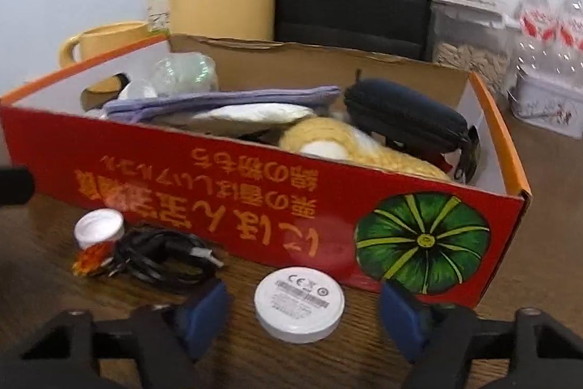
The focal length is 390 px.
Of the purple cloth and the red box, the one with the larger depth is the purple cloth.
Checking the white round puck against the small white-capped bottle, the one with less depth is the white round puck.
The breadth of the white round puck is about 40 mm.
